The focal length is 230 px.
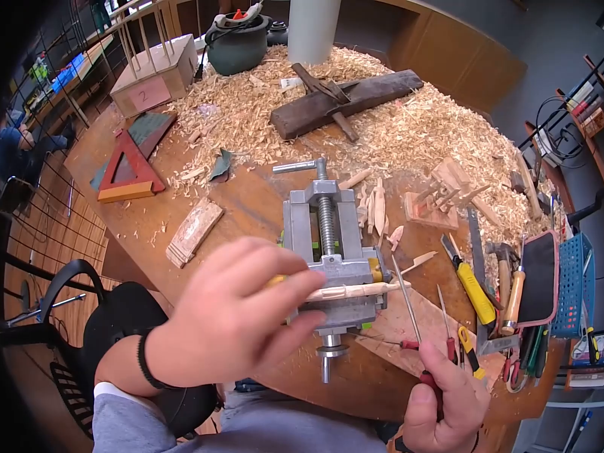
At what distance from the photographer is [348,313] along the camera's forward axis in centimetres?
20.3

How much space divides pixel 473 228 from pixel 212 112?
1.980ft

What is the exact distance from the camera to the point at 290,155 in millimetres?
406

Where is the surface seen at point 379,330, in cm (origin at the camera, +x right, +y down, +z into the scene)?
(11.0, 15.3, 30.1)

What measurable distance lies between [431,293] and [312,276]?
0.915ft

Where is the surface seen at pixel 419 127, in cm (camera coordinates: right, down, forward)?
(24.0, -21.0, 41.1)

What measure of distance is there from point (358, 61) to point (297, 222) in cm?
47.3

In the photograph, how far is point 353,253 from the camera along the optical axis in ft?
0.801

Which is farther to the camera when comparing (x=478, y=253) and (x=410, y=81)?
(x=410, y=81)

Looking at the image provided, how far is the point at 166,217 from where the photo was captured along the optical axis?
0.360m

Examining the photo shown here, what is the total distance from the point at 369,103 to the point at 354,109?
0.053m

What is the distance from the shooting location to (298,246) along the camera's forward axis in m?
0.247

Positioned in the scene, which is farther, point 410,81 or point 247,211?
point 410,81

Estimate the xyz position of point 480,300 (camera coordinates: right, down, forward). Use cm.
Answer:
(30.3, 13.1, 29.9)

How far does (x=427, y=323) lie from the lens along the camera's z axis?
29.8cm

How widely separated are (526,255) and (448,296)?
0.748ft

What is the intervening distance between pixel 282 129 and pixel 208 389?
0.617 meters

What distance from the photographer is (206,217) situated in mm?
351

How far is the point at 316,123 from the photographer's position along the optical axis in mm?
407

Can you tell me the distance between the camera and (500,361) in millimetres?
266

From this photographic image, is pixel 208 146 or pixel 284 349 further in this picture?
pixel 208 146

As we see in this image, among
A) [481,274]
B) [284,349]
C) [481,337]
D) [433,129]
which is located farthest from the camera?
[433,129]

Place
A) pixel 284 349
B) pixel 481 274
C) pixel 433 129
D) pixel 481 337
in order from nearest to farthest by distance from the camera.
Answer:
pixel 284 349, pixel 481 337, pixel 481 274, pixel 433 129
